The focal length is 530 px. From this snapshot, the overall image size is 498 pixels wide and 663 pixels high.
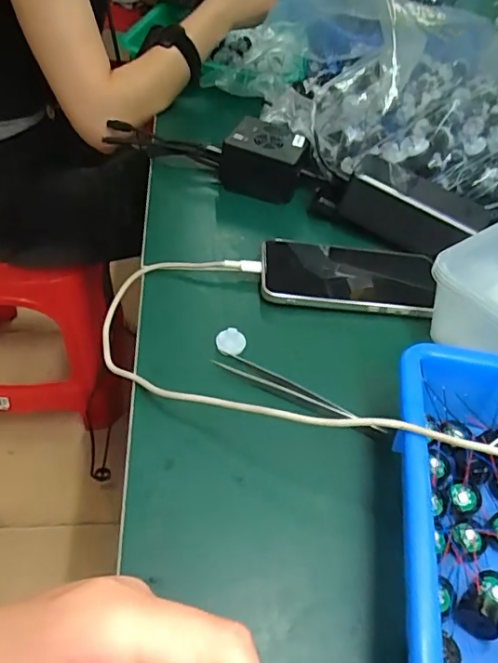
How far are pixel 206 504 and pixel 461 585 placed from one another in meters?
0.142

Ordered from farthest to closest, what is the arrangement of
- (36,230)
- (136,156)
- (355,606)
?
(36,230), (136,156), (355,606)

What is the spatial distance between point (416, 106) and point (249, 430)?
39.8 centimetres

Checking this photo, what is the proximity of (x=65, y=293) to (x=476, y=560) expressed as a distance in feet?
2.614

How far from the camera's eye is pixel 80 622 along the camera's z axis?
150 millimetres

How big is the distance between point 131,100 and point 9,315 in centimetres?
91.9

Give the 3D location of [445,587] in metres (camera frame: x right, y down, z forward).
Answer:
(0.101, 0.131, 0.272)

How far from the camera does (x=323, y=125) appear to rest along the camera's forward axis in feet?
1.778

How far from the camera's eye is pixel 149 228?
53.5 centimetres

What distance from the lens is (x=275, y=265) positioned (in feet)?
1.512

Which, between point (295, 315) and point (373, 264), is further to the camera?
point (373, 264)

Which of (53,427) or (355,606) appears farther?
(53,427)

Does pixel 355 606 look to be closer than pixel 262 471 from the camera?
Yes

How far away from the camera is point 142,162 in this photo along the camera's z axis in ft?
1.943

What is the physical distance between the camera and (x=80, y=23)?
1.760ft

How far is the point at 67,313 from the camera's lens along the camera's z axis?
951mm

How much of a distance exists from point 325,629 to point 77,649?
6.42 inches

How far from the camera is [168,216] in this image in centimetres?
54.6

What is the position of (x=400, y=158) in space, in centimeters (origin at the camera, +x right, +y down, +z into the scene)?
(15.3, -17.5, 52.6)

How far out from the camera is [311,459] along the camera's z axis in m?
0.331

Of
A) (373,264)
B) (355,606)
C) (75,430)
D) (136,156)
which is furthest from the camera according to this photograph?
(75,430)

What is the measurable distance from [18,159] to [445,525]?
2.243ft

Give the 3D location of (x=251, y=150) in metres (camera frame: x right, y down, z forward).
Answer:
(0.003, -0.180, 0.523)
